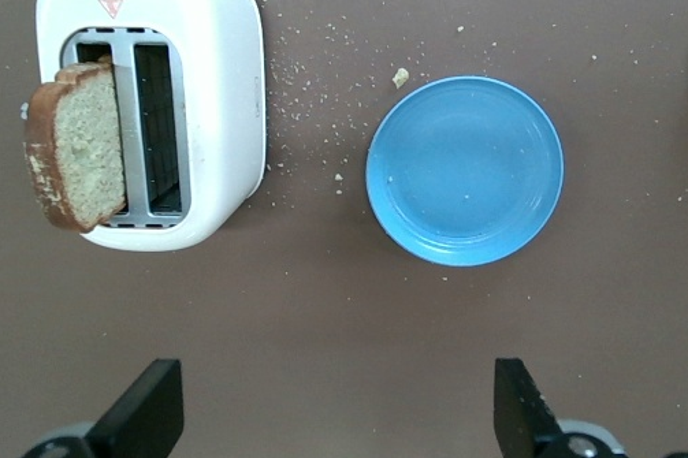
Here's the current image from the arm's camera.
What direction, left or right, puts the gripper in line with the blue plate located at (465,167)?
right

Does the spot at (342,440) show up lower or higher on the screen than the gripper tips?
lower

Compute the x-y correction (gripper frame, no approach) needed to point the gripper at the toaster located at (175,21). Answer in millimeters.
left by 127 mm and up by 147 mm

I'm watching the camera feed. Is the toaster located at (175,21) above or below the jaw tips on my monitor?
above

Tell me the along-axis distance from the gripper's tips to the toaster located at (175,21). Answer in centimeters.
around 21.5 cm

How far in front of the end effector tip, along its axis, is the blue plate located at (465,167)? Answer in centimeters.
around 38.7 cm

